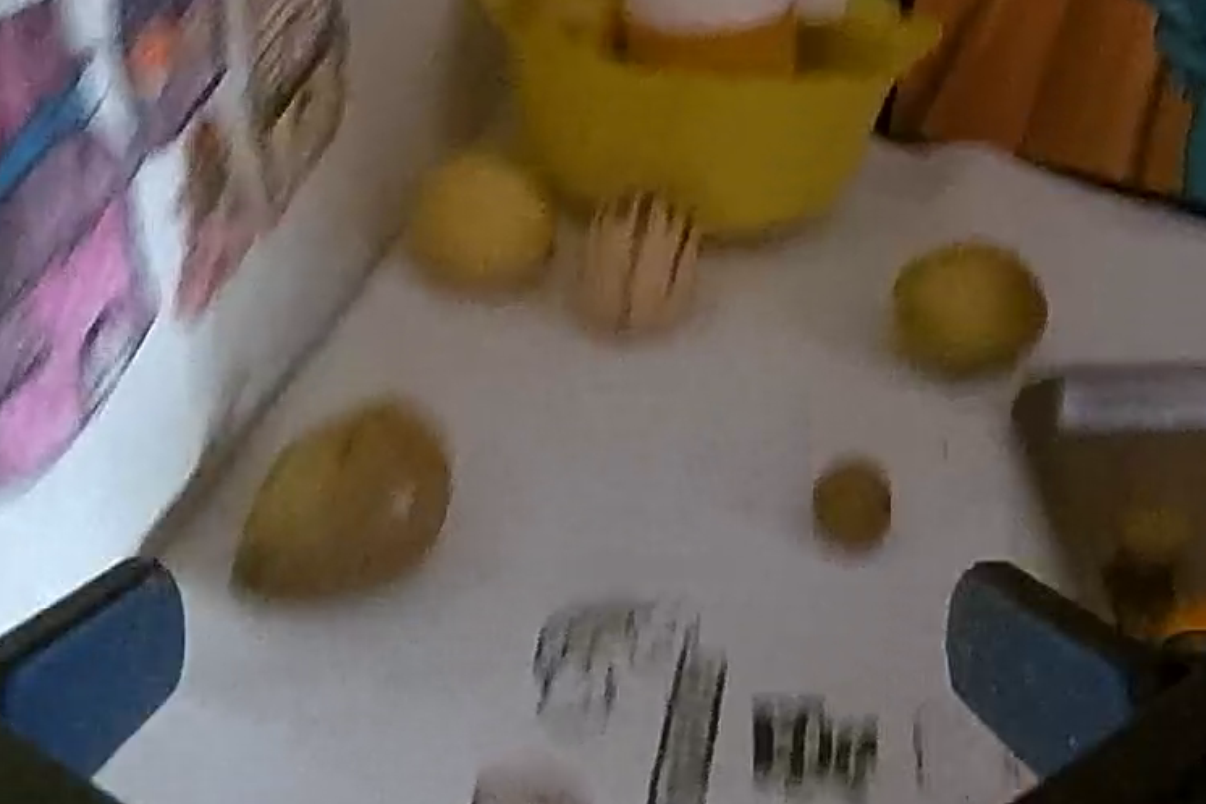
Reading the objects left to right like words in a sentence, does the potato-like fruit at (353, 499) come before or after the yellow fruit at (972, 308)? Answer: before
If you faced the camera, which of your ears, right or left, would be nearer to the yellow fruit at (972, 308)? Answer: left
